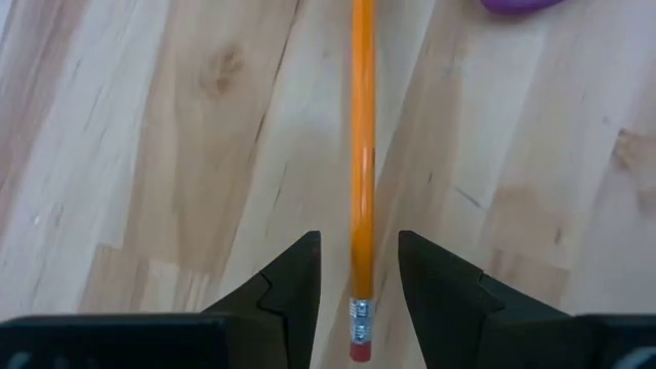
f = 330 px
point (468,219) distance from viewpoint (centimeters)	13.0
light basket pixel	Light basket not found.
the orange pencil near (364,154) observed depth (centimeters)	11.5
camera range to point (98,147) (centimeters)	11.1
